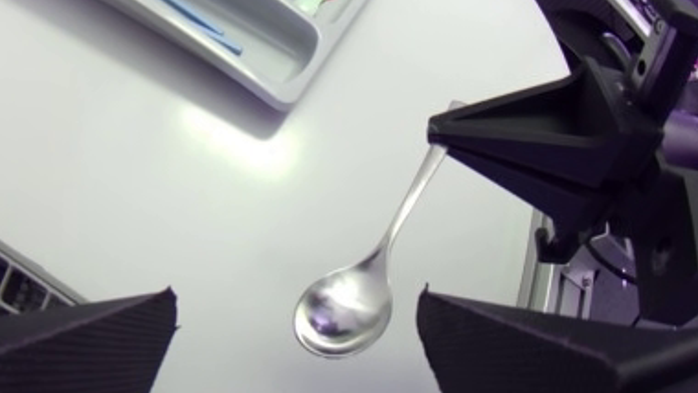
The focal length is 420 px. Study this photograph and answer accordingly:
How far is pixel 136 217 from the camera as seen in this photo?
0.254 m

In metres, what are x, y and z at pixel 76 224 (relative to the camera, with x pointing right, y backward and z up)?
(-0.180, -0.233, -0.019)

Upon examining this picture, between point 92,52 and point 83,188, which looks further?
point 92,52

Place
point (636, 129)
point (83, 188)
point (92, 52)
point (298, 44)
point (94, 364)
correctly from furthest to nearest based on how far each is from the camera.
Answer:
point (298, 44) > point (92, 52) > point (83, 188) > point (636, 129) > point (94, 364)

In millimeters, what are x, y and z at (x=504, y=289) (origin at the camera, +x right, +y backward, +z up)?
(152, -377, -88)

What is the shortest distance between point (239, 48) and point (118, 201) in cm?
16.1

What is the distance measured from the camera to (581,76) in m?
0.160

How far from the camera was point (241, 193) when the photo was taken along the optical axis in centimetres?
29.3

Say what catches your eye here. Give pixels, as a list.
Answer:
- spoon (340, 309)

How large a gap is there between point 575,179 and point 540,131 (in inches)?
1.00

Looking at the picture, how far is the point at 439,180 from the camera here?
379 mm

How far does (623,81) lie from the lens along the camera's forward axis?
0.480ft

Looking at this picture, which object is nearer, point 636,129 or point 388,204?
point 636,129

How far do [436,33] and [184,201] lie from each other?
0.339 m

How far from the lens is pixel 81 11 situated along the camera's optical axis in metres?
0.275

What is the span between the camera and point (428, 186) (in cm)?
37.2

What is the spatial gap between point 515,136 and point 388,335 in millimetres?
206

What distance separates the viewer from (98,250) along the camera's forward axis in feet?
0.773
